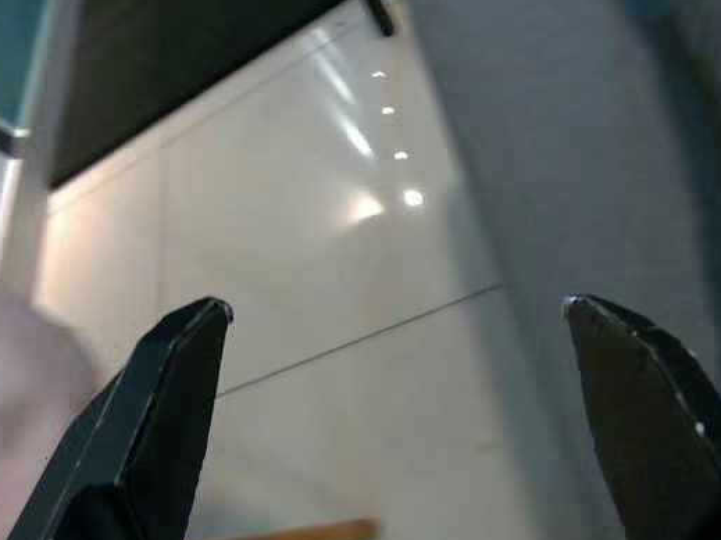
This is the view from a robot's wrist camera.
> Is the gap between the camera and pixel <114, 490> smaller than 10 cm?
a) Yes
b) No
a)
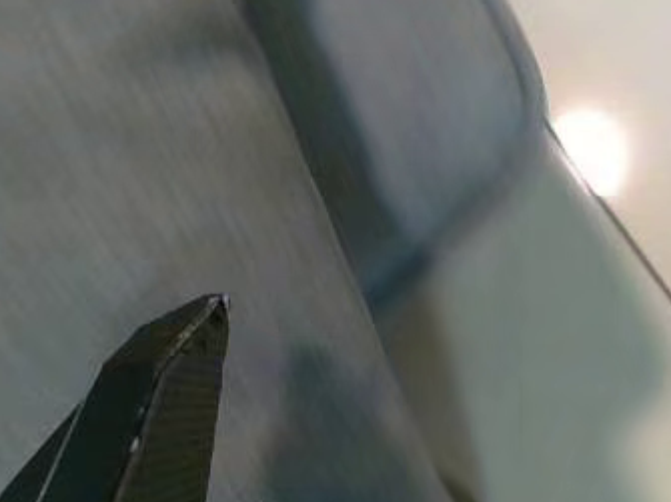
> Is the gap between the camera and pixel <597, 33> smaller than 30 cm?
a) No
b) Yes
a)
